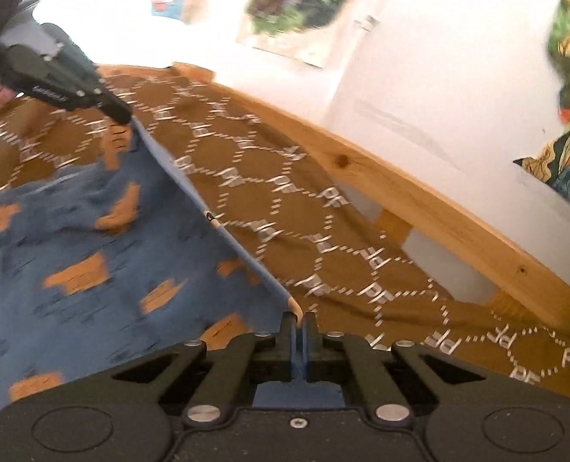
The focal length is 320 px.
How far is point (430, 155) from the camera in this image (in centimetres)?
42.6

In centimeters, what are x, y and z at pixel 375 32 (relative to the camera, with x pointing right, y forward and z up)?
(14.3, 43.6, 32.5)

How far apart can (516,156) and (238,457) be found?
1.510 feet

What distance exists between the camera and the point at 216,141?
1.577 ft

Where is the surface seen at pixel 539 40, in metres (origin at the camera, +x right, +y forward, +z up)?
(0.344, 0.277, 0.270)

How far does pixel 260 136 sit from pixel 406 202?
9.97 inches

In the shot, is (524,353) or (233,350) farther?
(524,353)

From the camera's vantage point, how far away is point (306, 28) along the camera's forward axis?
51.4cm

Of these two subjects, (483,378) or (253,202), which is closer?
(483,378)

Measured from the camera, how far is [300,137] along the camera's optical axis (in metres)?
0.489

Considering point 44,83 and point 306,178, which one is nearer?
point 44,83

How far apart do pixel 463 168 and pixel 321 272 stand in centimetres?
24.8

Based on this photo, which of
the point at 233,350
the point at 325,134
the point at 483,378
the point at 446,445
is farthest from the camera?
the point at 325,134

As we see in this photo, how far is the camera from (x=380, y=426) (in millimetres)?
50

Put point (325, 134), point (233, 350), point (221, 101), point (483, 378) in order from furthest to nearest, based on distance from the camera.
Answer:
point (221, 101), point (325, 134), point (233, 350), point (483, 378)

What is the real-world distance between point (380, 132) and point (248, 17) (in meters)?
0.411

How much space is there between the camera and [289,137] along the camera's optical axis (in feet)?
1.633

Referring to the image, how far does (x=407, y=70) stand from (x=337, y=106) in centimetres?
13.4

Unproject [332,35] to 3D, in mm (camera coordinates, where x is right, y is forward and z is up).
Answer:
(79, 486, 344)

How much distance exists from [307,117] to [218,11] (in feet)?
1.354

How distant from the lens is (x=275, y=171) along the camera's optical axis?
462mm

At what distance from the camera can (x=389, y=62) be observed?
43.5 cm

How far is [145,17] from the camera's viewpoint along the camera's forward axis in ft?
1.896
